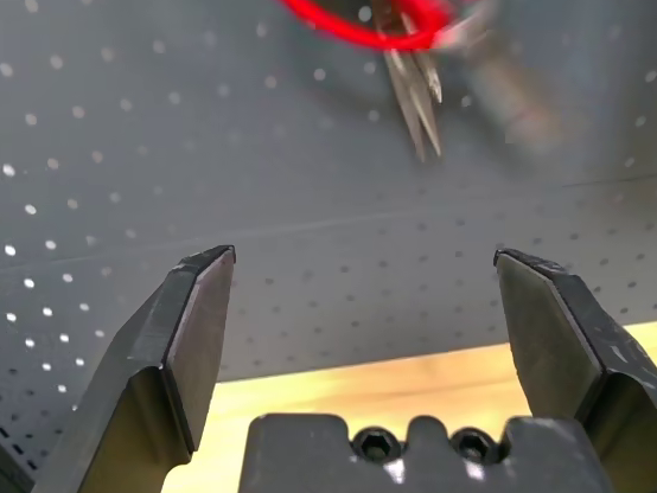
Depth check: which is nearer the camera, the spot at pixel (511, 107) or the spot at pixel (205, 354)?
The spot at pixel (205, 354).
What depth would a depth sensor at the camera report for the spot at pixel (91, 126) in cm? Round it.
23 cm.
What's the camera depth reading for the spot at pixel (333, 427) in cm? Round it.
7 cm.
